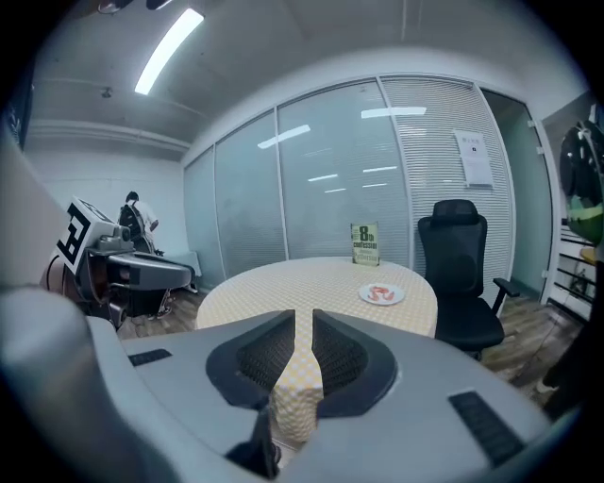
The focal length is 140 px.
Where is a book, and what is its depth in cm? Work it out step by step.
Pixel: (365, 244)
Opposite edges: (352, 245), (378, 244)
Size in pixels = √((378 - 352)² + (245 - 244)²) = 26 px
Physical size ≈ 15.2 cm
Distance from the camera = focal length · physical size / size in pixels = 140 · 15.2 / 26 = 81.8 cm
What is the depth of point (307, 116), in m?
1.113
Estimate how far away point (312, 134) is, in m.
1.122
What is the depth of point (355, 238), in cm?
83.5
